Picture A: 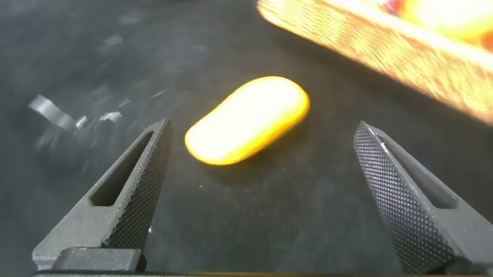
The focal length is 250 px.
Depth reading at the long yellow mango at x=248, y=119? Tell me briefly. 226 millimeters, roughly.
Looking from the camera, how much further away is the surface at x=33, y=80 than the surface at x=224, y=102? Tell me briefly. That's about 75 millimeters.
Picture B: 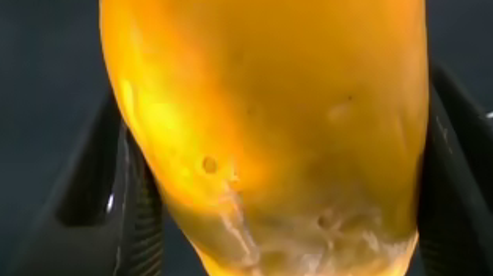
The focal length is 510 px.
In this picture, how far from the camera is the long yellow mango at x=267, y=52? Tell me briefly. 67 millimeters or so.
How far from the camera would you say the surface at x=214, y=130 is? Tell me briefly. About 74 millimeters.
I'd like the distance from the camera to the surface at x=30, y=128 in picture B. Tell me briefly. Somewhere near 179 millimeters.
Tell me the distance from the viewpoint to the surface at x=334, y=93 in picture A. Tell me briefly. I'd estimate 263 millimeters.
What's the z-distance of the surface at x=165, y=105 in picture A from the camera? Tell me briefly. That's 289 millimeters.
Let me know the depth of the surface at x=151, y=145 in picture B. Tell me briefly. Roughly 80 millimeters from the viewpoint.
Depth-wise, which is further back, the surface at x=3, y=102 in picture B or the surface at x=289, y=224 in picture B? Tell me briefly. The surface at x=3, y=102 in picture B, I'd say.
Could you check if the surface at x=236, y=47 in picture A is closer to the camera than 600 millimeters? Yes.
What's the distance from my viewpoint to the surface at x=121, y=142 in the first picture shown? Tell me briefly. The camera is 287 millimeters from the surface at x=121, y=142 in the first picture shown.
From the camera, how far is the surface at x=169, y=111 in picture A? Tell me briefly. Around 287 millimeters.
